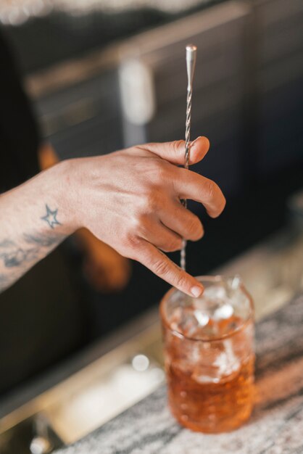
how long is the clear drinking glass actually, not in the image
A) 0.078 m
B) 0.155 m
C) 0.110 m
B
the clear drinking glass how wide
A) 0.058 m
B) 0.088 m
B
